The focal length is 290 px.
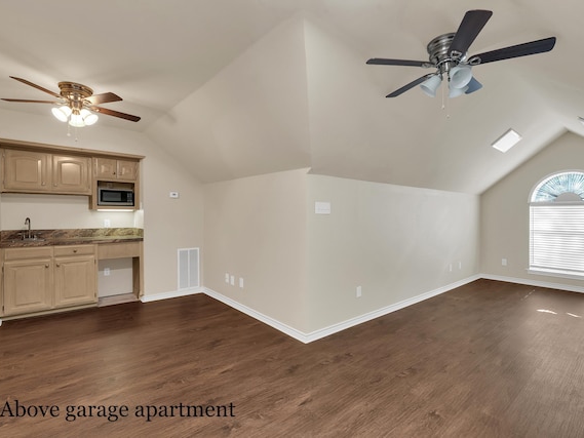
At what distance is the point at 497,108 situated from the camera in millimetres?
3545

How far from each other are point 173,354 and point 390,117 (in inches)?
130

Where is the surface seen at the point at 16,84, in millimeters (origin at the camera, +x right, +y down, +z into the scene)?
(-2792, -1371, 3083)

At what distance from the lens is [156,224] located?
16.2 ft

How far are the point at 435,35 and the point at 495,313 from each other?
3878 mm

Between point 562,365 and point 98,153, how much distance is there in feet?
20.7

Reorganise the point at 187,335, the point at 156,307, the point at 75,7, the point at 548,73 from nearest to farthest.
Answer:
the point at 75,7 < the point at 548,73 < the point at 187,335 < the point at 156,307

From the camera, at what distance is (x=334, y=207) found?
3439 millimetres

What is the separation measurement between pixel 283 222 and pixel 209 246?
225 centimetres

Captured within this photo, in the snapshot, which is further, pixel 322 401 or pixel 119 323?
pixel 119 323

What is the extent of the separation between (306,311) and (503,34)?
302 cm

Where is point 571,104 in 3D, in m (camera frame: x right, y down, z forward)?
(3.32, -1.37, 3.28)

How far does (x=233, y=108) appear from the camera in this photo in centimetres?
308

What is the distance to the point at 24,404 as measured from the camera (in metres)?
2.26

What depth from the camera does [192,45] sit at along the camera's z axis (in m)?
2.32

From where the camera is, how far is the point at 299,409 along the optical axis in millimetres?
2117

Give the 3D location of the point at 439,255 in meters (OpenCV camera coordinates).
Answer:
(2.67, 0.66, 5.08)

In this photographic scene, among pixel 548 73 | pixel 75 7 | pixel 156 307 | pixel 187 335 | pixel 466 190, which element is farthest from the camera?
pixel 466 190

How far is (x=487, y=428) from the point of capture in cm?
188

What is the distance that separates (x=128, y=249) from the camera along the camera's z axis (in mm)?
4724

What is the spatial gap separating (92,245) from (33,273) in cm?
72

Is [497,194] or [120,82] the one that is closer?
[120,82]

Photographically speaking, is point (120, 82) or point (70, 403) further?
point (120, 82)
